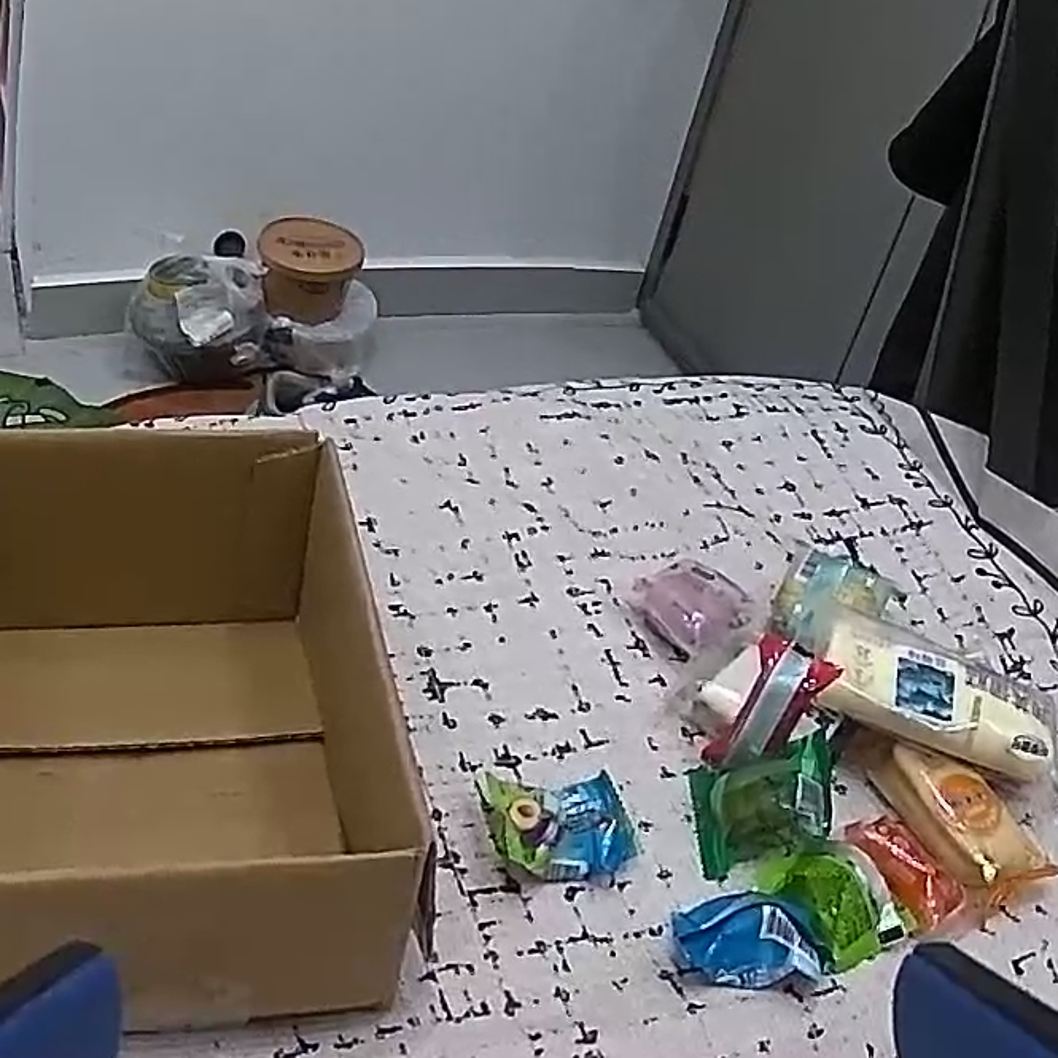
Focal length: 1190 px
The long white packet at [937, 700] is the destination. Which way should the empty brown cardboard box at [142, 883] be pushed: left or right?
Right

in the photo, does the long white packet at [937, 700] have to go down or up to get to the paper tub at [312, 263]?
Up

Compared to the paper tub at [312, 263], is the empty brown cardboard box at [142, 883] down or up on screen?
Down

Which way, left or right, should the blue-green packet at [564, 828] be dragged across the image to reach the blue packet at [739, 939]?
Right

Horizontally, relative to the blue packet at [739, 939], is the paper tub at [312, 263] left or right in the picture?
Left

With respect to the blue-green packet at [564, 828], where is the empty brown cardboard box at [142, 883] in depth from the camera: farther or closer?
Closer

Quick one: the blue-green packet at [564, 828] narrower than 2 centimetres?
No

